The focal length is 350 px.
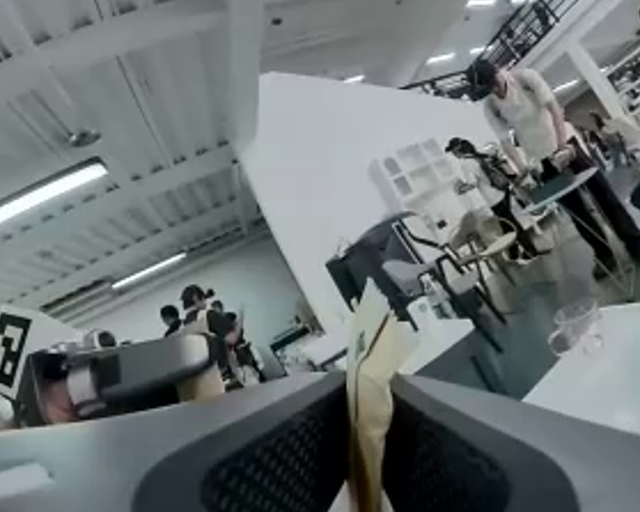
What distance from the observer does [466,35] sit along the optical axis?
6254 mm

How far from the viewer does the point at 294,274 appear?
9.802ft

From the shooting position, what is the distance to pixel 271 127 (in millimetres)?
3547

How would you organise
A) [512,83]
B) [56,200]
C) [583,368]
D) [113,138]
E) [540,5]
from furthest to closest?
[540,5] → [56,200] → [113,138] → [512,83] → [583,368]

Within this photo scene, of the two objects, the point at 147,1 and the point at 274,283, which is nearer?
the point at 147,1

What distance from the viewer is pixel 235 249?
474.6 cm

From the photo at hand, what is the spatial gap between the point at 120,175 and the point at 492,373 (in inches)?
128.40

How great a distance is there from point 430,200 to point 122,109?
317.3 cm

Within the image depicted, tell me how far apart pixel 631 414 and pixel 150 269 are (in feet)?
16.097

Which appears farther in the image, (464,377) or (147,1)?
(147,1)

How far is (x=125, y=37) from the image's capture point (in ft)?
4.787

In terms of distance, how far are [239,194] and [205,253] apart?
37.67 inches

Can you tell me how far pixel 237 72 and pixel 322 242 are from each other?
1632mm

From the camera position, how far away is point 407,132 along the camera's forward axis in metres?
3.956

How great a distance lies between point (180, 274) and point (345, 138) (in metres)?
2.779

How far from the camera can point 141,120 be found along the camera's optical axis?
2.415 m

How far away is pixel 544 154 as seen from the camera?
173.1 cm

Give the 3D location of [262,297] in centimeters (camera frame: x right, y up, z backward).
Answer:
(-74.7, -54.0, -457.2)

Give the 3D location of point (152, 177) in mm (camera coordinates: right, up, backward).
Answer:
(-1641, 719, -3222)

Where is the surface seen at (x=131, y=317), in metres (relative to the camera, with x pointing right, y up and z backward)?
(-2.477, -0.848, -4.432)

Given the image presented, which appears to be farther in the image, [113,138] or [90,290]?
[90,290]

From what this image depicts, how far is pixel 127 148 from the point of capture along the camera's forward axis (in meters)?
2.647

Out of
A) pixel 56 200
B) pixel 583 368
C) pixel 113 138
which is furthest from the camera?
pixel 56 200
